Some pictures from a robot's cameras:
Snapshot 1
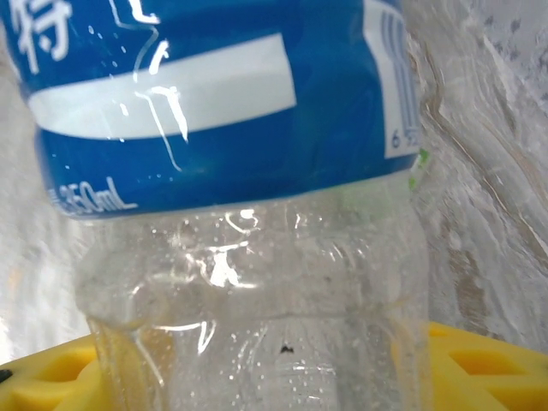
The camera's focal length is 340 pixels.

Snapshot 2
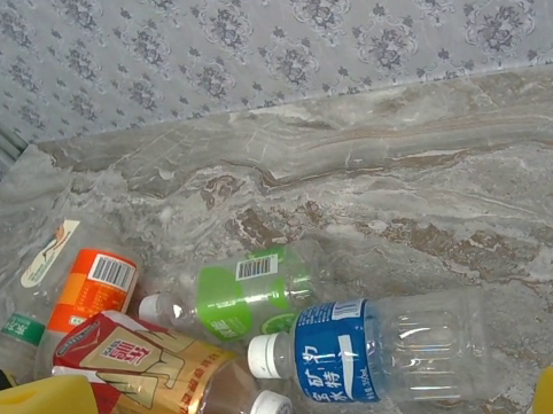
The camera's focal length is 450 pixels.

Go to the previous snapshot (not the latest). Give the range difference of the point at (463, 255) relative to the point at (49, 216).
~0.050 m
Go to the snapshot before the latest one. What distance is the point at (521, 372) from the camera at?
~0.064 m
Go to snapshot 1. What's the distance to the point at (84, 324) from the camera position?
~0.221 m
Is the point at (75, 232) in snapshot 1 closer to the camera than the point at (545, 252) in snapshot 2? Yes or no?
yes
